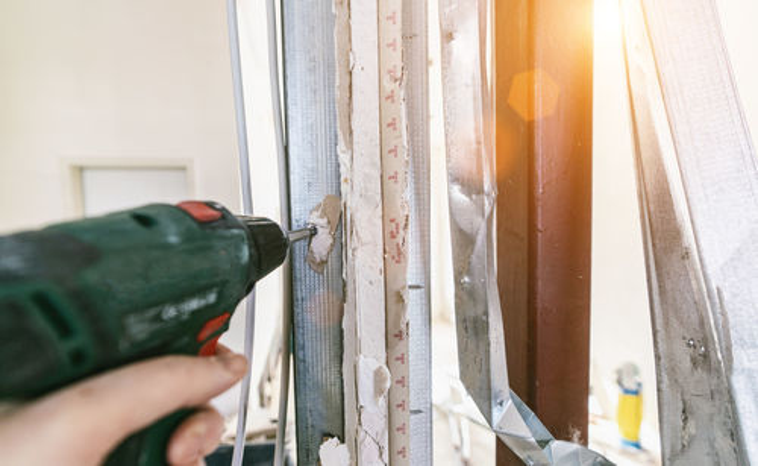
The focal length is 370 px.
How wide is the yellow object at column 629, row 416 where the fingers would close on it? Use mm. roughly 99 millimeters
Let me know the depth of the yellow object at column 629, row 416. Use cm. Its depth is about 142.8 centimeters.
